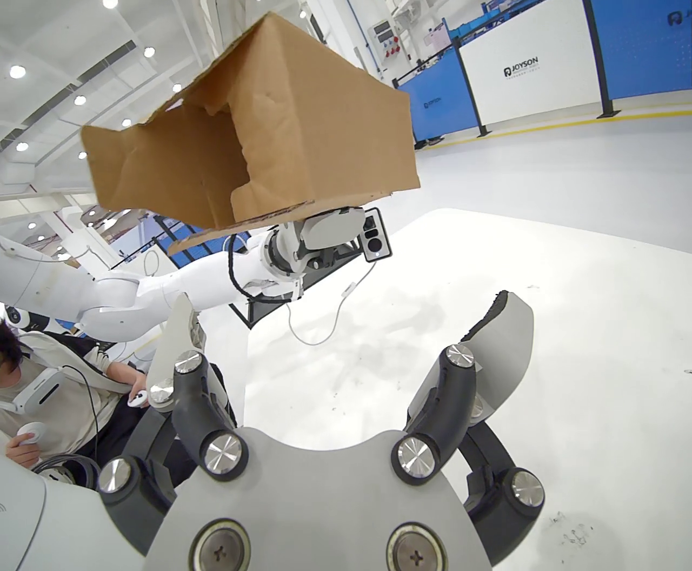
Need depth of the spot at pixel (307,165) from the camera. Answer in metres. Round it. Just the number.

0.12

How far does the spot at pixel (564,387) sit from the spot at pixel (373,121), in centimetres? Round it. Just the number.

29

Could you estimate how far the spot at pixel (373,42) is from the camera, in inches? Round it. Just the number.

103

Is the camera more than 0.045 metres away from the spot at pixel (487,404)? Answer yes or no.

Yes

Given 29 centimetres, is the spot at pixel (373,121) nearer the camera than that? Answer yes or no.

Yes

